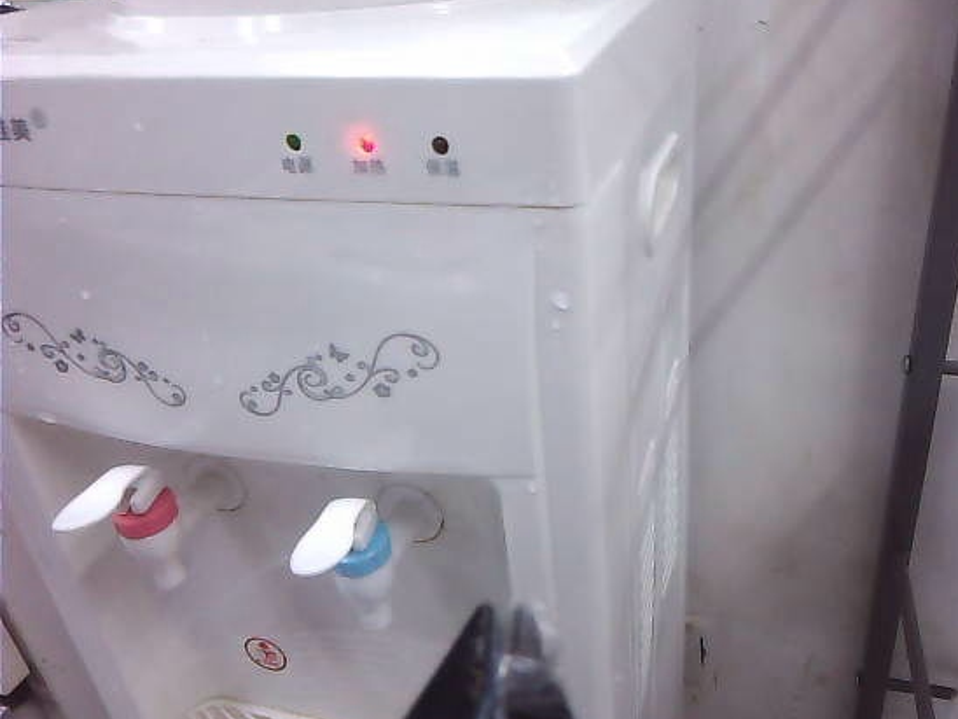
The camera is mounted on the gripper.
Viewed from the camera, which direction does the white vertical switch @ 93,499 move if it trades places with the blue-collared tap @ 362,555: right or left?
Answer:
right
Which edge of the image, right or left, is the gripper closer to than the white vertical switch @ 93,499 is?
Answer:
right
